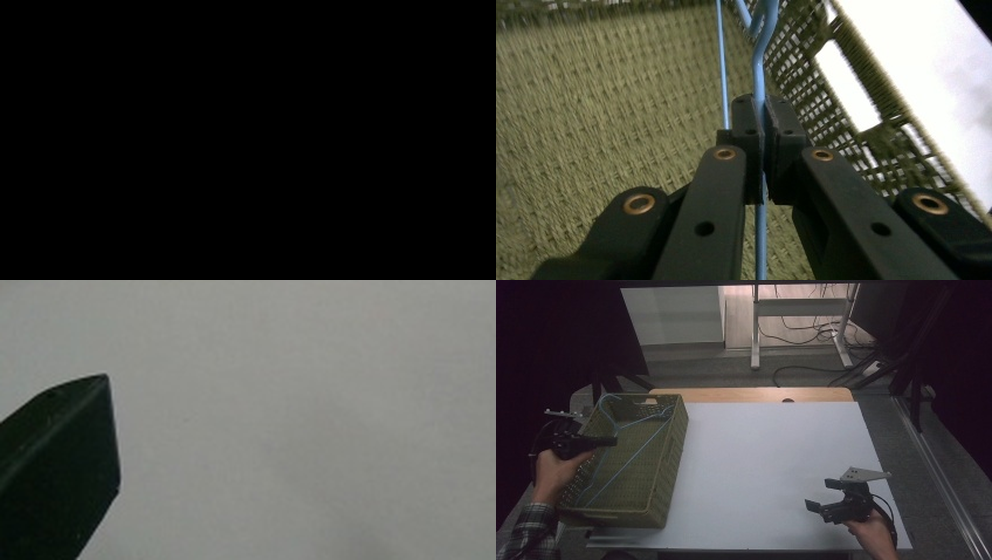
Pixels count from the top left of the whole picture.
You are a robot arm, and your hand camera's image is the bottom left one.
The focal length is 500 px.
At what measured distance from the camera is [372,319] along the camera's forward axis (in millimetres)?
238

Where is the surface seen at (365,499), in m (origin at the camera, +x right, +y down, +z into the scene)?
(0.047, 0.031, 0.196)

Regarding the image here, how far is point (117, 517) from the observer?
233 millimetres

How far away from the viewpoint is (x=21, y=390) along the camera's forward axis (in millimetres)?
300

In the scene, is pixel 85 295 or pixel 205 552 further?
pixel 85 295

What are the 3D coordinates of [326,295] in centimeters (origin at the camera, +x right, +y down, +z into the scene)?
(4.2, -6.7, 25.6)

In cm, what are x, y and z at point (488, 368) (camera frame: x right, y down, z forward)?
(10.4, -2.2, 20.3)

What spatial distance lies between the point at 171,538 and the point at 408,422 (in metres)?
0.111

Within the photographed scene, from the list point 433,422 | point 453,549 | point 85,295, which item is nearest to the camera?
point 453,549

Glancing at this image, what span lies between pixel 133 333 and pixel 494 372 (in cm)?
19.7

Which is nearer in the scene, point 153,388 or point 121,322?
point 153,388

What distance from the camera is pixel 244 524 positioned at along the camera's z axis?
0.210 metres

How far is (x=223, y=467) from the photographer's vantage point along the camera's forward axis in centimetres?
22.7

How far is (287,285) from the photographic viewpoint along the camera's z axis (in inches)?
10.63

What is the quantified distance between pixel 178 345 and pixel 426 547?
0.547ft

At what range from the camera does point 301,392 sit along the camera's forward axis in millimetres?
231

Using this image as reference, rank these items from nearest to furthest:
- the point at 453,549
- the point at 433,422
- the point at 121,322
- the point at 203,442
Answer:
1. the point at 453,549
2. the point at 433,422
3. the point at 203,442
4. the point at 121,322

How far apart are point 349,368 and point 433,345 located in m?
0.040

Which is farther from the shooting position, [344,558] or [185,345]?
[185,345]

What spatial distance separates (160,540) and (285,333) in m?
0.115

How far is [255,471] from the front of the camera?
0.720ft

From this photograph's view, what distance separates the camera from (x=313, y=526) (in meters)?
0.198

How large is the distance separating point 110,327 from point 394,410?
181 mm
